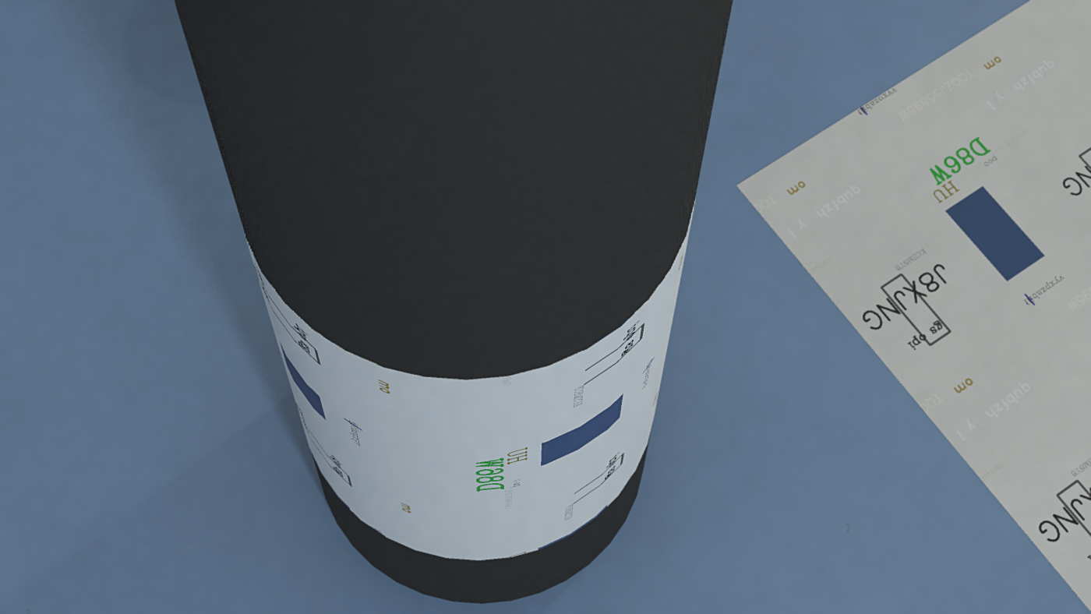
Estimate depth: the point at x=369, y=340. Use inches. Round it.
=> 13 inches
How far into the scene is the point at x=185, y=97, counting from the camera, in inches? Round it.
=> 21 inches
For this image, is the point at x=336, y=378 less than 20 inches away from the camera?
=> Yes
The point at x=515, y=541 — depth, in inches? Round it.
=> 17 inches
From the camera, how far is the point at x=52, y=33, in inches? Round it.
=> 21 inches
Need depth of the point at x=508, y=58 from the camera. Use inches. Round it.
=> 10 inches
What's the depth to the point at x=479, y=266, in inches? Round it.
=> 11 inches
